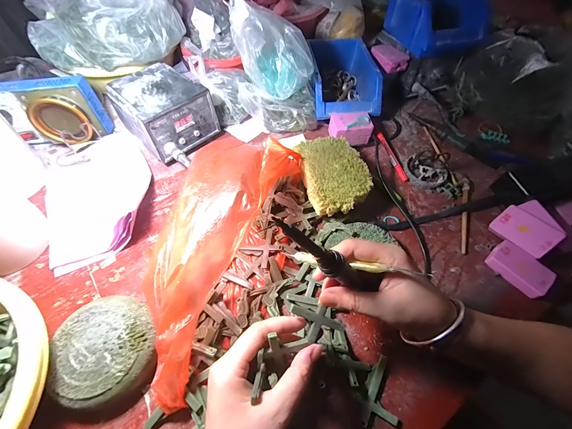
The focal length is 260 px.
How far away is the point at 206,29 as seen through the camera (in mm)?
493

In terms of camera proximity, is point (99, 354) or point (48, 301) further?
point (48, 301)

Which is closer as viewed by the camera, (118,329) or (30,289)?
(118,329)

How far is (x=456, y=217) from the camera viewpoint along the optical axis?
1.332 feet

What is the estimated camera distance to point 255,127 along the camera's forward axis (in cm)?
49.1

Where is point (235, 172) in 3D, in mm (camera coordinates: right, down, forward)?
(-58, -48, 304)

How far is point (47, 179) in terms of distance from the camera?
40.5 cm

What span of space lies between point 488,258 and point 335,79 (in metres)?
0.43

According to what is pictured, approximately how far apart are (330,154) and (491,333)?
277 mm

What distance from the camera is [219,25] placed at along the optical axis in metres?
0.50

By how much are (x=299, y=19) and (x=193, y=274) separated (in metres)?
0.54

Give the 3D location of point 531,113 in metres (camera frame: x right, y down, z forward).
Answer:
(0.440, -0.182, 0.473)

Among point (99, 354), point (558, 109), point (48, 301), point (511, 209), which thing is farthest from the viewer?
point (558, 109)

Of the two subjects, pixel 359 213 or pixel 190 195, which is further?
pixel 359 213

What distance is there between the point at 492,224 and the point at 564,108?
0.26 m

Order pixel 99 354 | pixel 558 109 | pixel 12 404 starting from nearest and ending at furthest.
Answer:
pixel 12 404 → pixel 99 354 → pixel 558 109

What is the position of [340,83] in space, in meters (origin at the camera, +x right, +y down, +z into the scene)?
(0.112, -0.269, 0.541)

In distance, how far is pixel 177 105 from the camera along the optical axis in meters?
0.39

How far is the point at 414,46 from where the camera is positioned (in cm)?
47.3

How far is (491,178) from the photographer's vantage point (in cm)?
45.6

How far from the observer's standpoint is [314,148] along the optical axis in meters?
0.40

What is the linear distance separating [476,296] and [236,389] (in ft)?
1.05

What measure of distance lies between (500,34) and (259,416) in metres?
0.67
